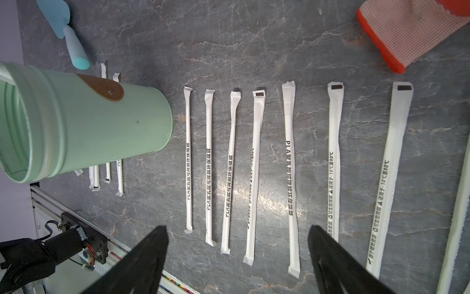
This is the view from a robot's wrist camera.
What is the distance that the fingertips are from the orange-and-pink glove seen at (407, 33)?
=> Roughly 21.3cm.
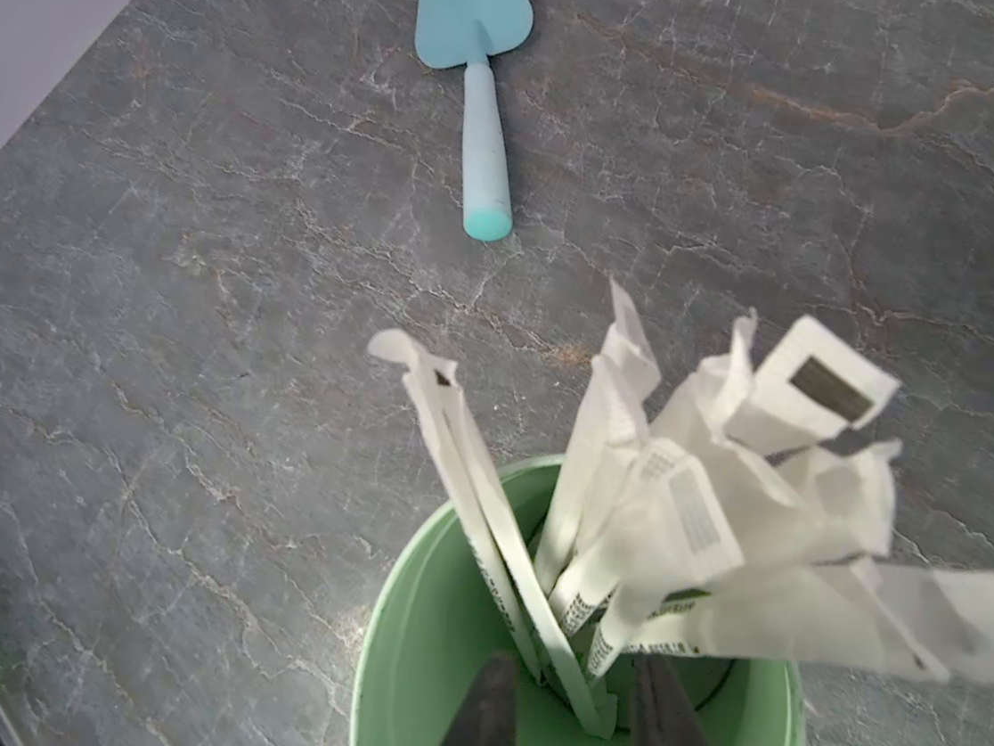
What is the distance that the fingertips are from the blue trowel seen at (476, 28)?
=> Roughly 35.4cm.
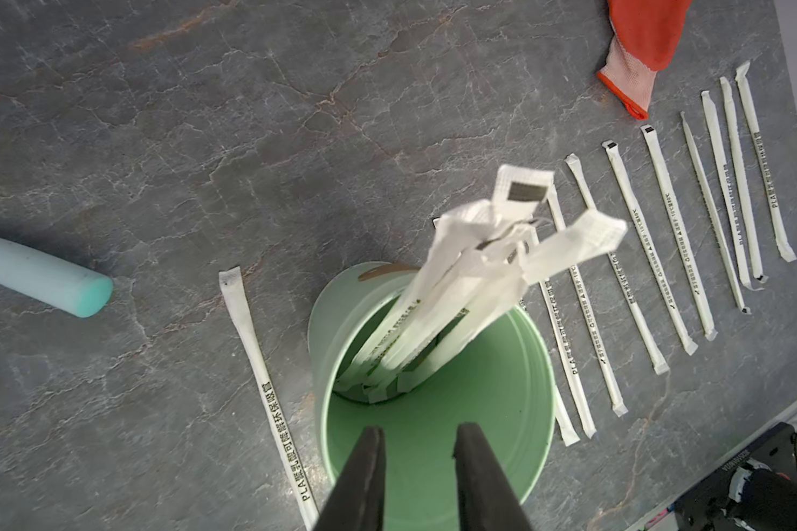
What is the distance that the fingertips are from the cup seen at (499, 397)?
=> Roughly 11.6cm.
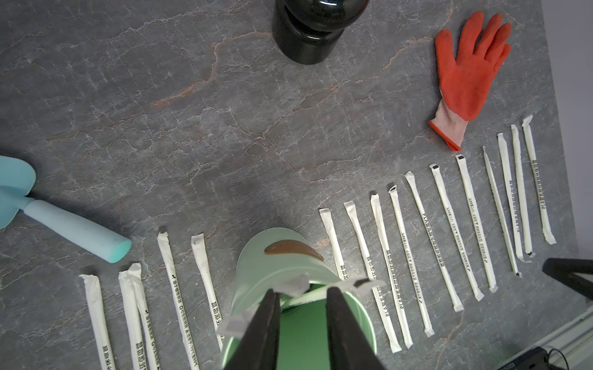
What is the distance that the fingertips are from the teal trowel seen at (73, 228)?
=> Roughly 25.7cm.
